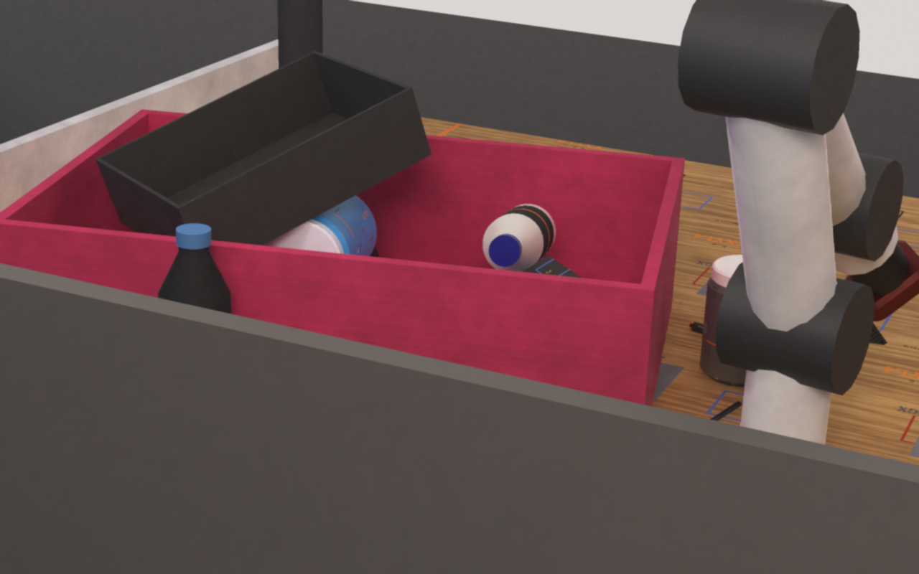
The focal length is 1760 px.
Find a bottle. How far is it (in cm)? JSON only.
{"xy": [519, 238], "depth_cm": 167.0}
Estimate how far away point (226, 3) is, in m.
6.504
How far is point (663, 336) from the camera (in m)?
1.789
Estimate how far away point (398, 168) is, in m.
1.690
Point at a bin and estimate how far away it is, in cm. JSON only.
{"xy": [259, 137], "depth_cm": 181.0}
